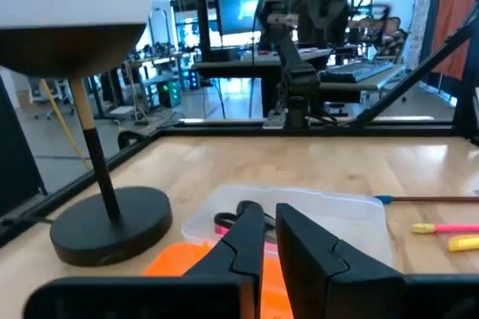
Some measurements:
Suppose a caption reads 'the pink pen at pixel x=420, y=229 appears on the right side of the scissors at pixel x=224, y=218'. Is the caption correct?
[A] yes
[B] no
[A]
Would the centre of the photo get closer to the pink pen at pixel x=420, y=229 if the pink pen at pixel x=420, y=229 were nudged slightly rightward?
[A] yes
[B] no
[B]
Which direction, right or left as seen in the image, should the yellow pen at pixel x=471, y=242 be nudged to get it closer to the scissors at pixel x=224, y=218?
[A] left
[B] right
[A]
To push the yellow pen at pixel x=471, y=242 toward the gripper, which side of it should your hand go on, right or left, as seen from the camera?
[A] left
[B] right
[B]
